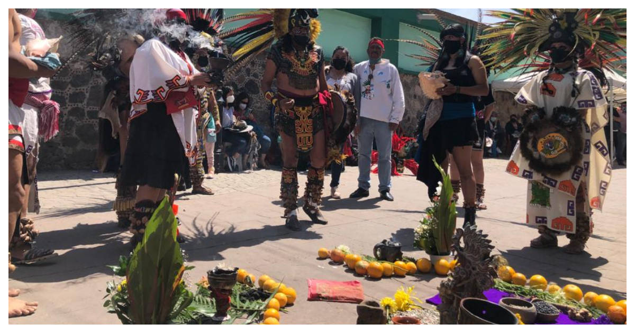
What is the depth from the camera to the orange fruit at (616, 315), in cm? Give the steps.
Edge pixels: (606, 314), (626, 314)
Real size parallel to the image plane: about 11.4 cm
Size in the image = 626 - 606 = 20 px
Focal length: about 540 px
Distance from the camera = focal length * real size / size in the image = 540 * 11.4 / 20 = 307.8 cm
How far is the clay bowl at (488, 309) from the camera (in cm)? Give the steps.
Edge pixels: (457, 320), (519, 321)
Real size parallel to the image plane: about 29.9 cm
Size in the image = sqrt((519 - 457)^2 + (321 - 320)^2) = 62 px
Distance from the camera = focal length * real size / size in the image = 540 * 29.9 / 62 = 260.4 cm
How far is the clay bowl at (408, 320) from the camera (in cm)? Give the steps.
Edge pixels: (391, 320), (420, 320)
Real size parallel to the image plane: about 15.6 cm
Size in the image = 420 - 391 = 29 px
Distance from the camera = focal length * real size / size in the image = 540 * 15.6 / 29 = 290.5 cm
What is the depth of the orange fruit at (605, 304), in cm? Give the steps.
Edge pixels: (596, 308), (610, 296)
Real size parallel to the image plane: about 11.4 cm
Size in the image = sqrt((610 - 596)^2 + (308 - 296)^2) = 18 px
Distance from the camera = focal length * real size / size in the image = 540 * 11.4 / 18 = 342.0 cm
